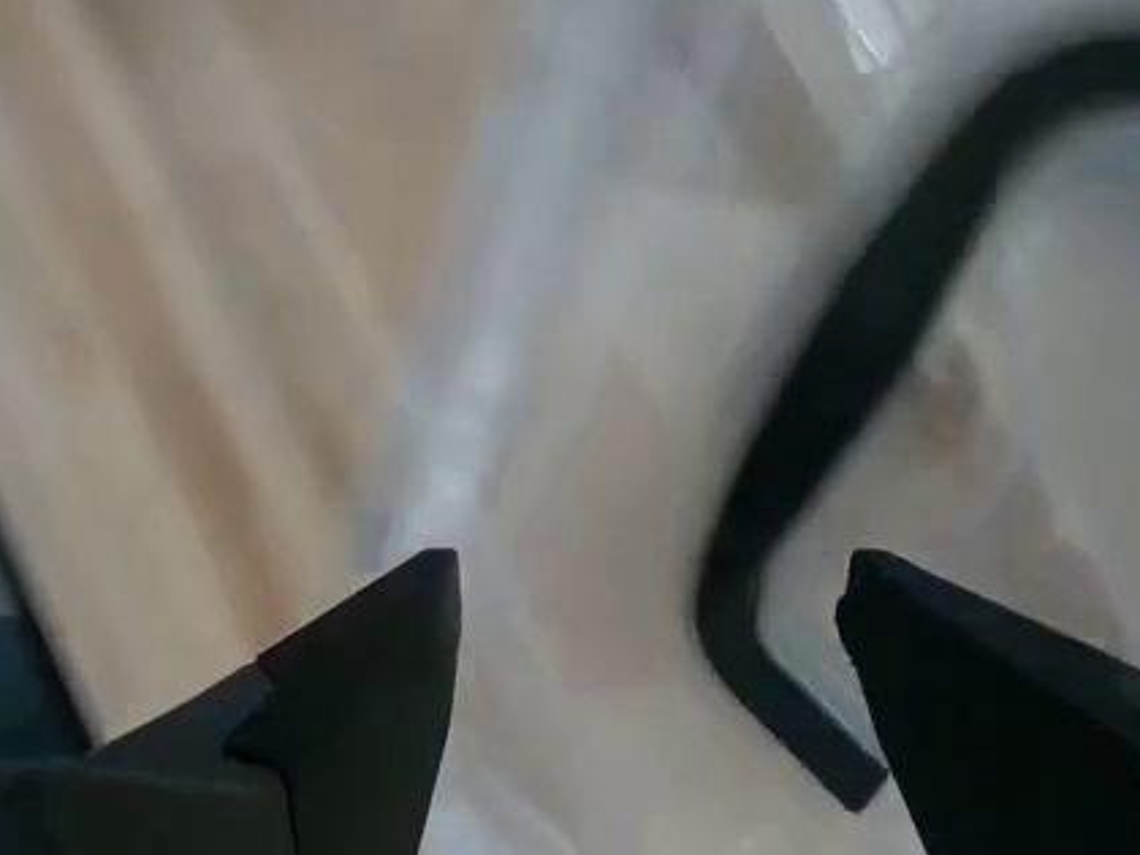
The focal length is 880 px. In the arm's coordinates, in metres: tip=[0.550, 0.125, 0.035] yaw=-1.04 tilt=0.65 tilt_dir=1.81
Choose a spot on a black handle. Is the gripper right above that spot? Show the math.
Black handle: pixel (886, 375)
Spot straight below the gripper: (770, 523)
Gap right in the picture ≈ 0.016 m
Gap up in the picture ≈ 0.024 m
Picture right, in the arm's axes = (cos(yaw), sin(yaw)) = (cos(-1.04), sin(-1.04)) = (0.506, -0.862)
Picture up, in the arm's axes = (-sin(yaw), cos(yaw)) = (0.862, 0.506)
Move = gap right × picture right + gap up × picture up = 0.016 × (0.506, -0.862) + 0.024 × (0.862, 0.506) = (0.029, -0.002) m
Goal = tip + move = (0.550, 0.125) + (0.029, -0.002) = (0.579, 0.123) m
Distance to move = √(0.029² + (-0.002)²) = 0.029 m
Lined up (within 0.02 m)? 0.029 ≥ 0.02, so no
